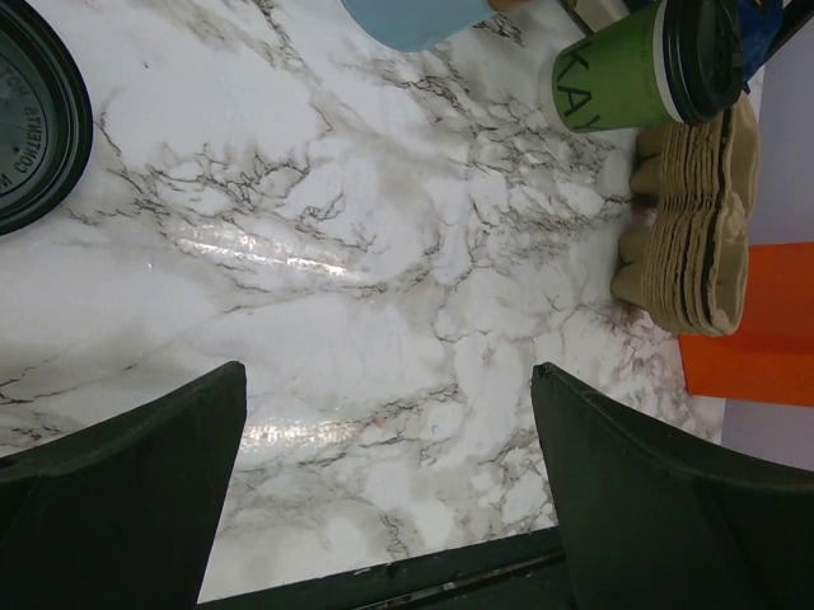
Question: Please report the distance between the fingertips and the cup at (665, 64).
Answer: 11 inches

Question: If the hand keeps moving straight where it points, how far until the fingertips are level with the black lid at (46, 117)?
Answer: 4 inches

Question: Estimate how far the black lid at (46, 117) sits to the left or right of the gripper tips.
Answer: 5 inches left

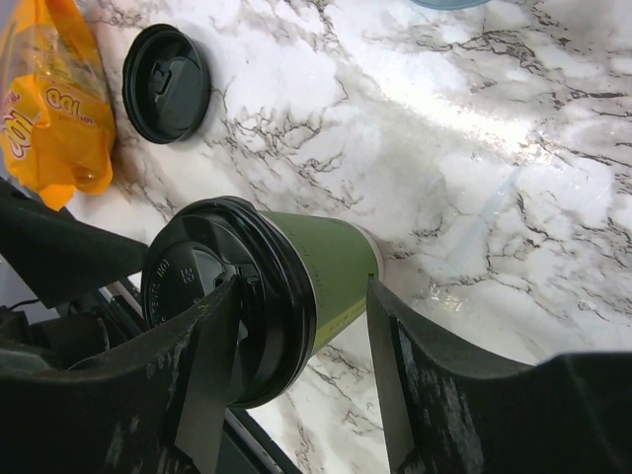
Question: Please report the distance between the fingertips and the black lid at (165, 69).
Answer: 11 inches

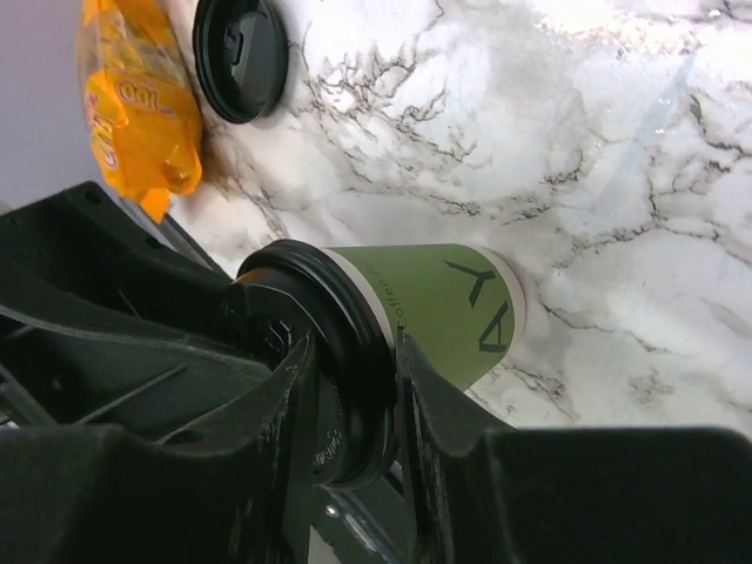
Question: Please report the distance between the fingertips and the black lid at (239, 34).
Answer: 11 inches

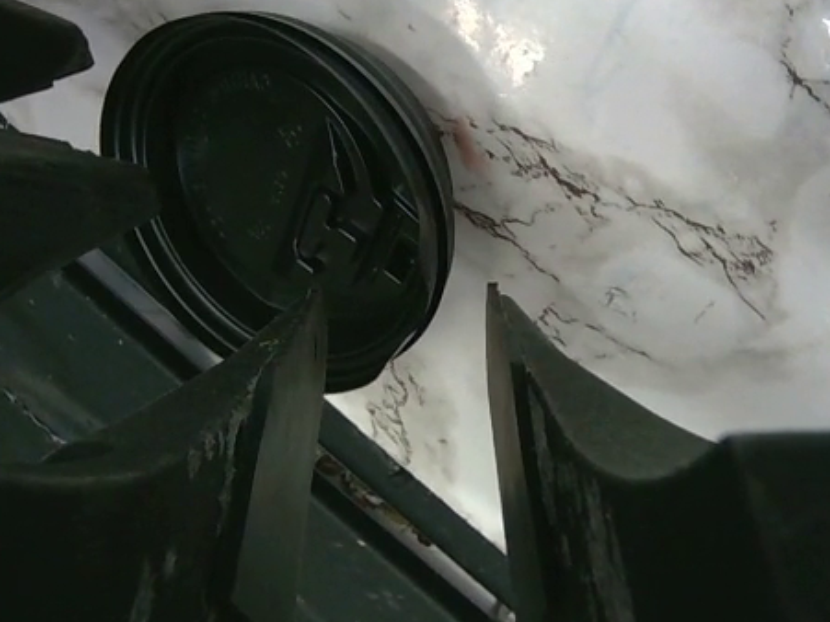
Question: Please report the distance between the fingertips and the black lid.
Answer: 2 inches

